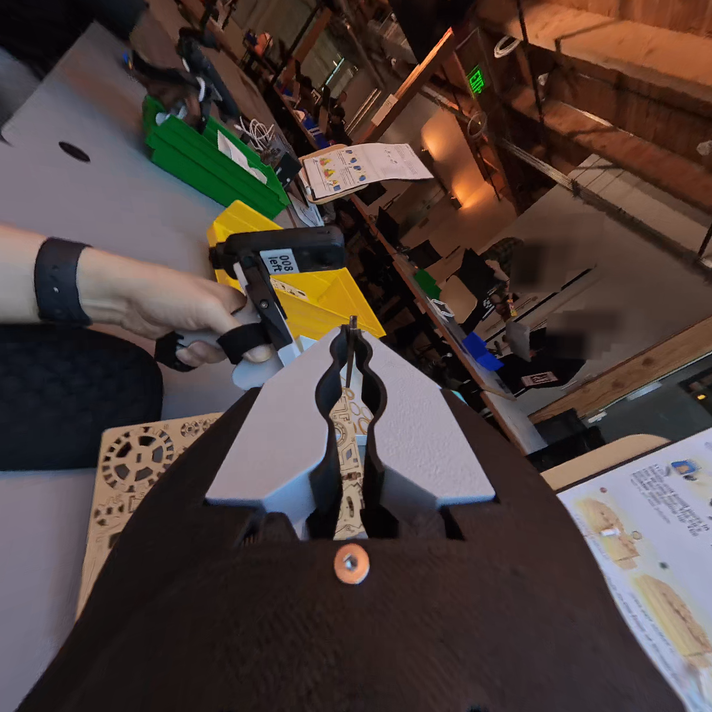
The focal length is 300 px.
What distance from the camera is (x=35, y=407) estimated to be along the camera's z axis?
21.1cm

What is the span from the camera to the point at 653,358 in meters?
2.098

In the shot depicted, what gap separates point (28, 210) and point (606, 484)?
2.522 ft

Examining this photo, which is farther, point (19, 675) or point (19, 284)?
point (19, 284)

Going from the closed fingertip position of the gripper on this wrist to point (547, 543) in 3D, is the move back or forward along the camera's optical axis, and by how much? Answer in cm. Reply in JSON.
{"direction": "back", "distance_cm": 9.7}

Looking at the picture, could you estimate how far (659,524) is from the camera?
36.3 centimetres

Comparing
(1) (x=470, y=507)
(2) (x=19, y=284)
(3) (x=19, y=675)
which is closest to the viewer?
(1) (x=470, y=507)

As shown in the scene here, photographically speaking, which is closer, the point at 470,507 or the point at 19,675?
the point at 470,507

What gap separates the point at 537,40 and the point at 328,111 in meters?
2.458

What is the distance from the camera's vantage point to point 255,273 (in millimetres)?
246

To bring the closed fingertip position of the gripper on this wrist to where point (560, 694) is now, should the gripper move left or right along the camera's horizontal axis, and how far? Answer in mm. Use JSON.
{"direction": "right", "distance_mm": 28}

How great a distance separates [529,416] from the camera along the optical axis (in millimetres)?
2473

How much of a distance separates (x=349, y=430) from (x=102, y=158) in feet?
1.923

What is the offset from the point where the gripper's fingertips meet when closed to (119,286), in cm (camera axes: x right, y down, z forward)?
(-17.4, -3.9, 6.9)

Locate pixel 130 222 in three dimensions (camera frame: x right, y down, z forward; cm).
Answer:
(-32.7, -19.3, 43.3)

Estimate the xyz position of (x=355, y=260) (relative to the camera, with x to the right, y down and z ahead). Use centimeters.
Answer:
(-0.2, -126.5, 397.4)

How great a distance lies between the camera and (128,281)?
0.222 meters

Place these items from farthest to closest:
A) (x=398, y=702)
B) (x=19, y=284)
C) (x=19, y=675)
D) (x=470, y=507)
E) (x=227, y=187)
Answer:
(x=227, y=187) → (x=19, y=284) → (x=19, y=675) → (x=470, y=507) → (x=398, y=702)

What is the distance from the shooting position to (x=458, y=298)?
2251mm

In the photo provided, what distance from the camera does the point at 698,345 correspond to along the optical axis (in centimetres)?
197.0

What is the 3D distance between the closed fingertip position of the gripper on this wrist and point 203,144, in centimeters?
67.7

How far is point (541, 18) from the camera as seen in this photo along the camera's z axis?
3.323 m

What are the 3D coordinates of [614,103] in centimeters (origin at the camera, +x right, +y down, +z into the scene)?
(302.8, -295.9, 349.7)

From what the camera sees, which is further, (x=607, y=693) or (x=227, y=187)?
(x=227, y=187)

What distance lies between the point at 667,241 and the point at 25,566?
5.326 m

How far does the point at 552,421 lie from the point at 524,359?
3.249ft

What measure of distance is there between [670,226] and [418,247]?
314.3cm
